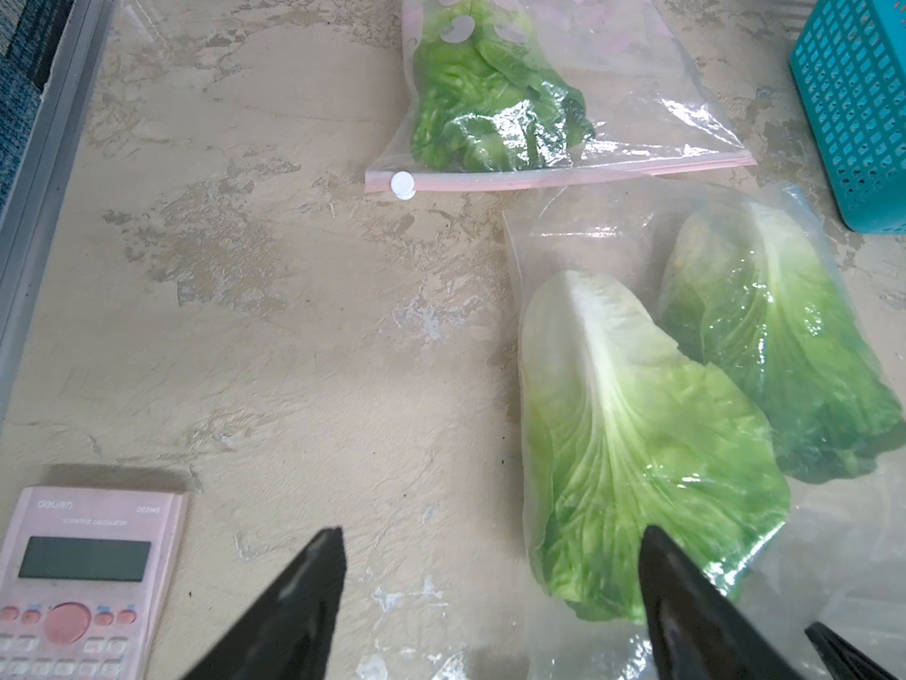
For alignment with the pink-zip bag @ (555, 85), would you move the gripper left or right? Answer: The answer is right.
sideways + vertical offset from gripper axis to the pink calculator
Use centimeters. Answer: About 21.4 cm to the left and 11.9 cm down.
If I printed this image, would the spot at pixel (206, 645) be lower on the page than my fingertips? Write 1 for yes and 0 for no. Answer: 1.
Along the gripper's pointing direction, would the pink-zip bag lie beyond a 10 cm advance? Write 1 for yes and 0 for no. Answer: 1
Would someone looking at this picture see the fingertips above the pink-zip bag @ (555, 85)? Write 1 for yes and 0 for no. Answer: 0.
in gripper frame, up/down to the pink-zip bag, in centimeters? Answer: I'd say 8.5 cm up.
